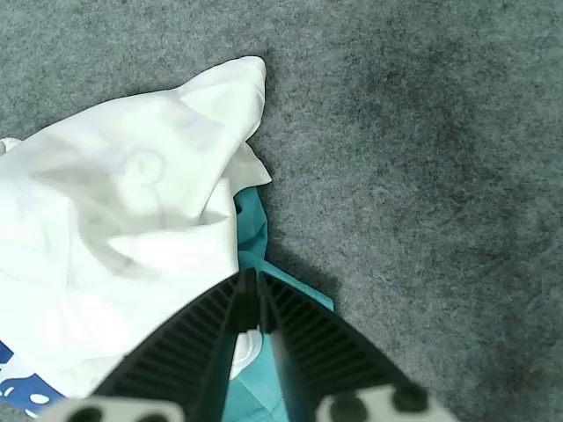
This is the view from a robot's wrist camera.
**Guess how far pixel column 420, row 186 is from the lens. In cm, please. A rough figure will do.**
26 centimetres.

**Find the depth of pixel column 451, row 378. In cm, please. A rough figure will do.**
26 centimetres.

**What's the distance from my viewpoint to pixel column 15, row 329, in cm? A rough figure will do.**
23 centimetres.

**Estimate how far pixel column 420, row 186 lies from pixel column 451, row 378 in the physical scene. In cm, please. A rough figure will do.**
13 centimetres.

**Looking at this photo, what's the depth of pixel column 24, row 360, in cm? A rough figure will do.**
24 centimetres.

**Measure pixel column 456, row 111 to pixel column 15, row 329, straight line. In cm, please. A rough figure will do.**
30 centimetres.

